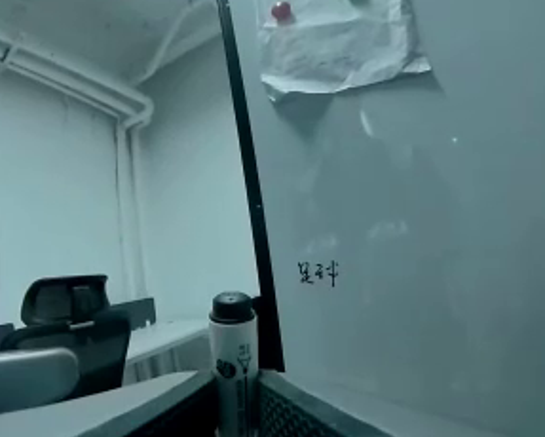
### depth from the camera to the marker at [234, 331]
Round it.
Roughly 9 cm from the viewpoint.

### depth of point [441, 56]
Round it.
Roughly 29 cm from the viewpoint.

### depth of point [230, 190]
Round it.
Roughly 245 cm from the viewpoint.

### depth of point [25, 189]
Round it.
Roughly 171 cm from the viewpoint.

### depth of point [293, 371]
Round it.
Roughly 34 cm from the viewpoint.

